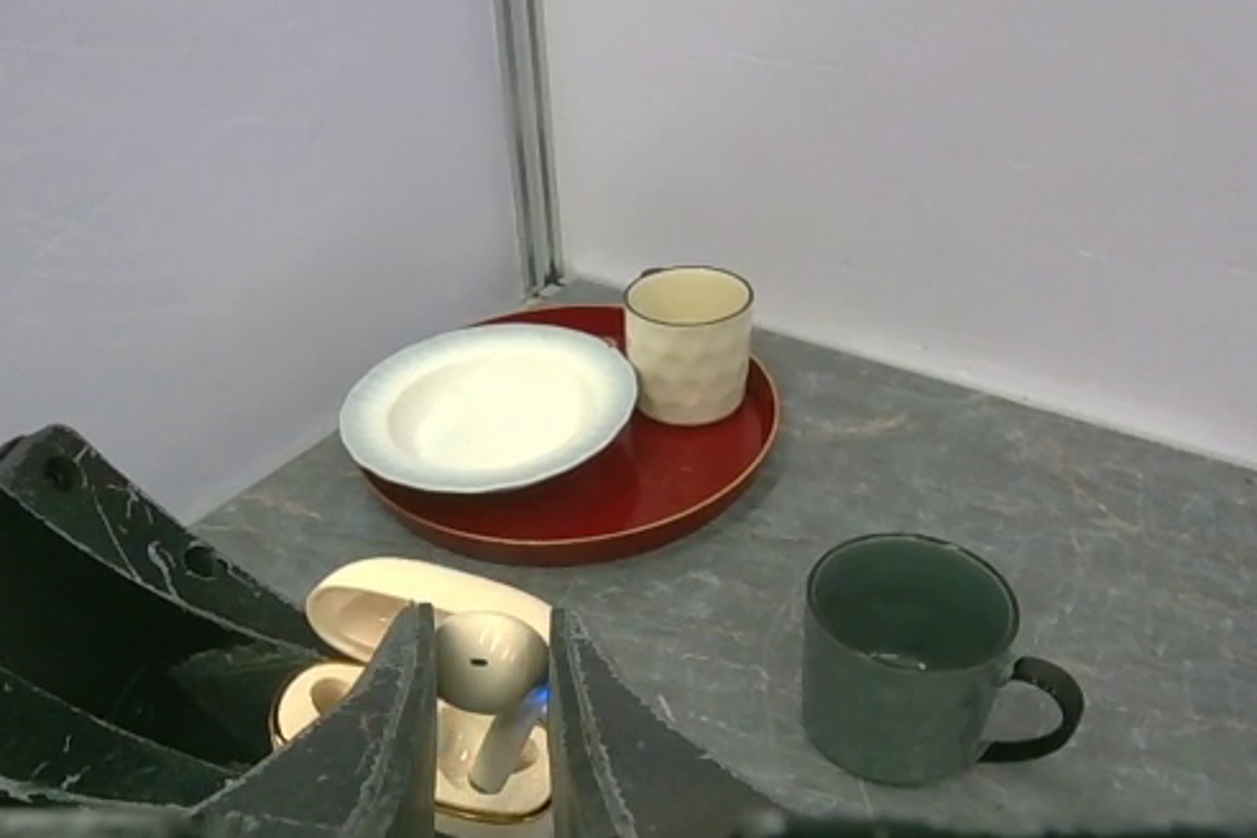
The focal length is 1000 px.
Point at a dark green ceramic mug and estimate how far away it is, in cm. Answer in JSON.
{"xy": [910, 619], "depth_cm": 49.7}
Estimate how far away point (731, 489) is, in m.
0.62
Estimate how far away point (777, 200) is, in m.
0.79
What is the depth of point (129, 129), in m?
0.64
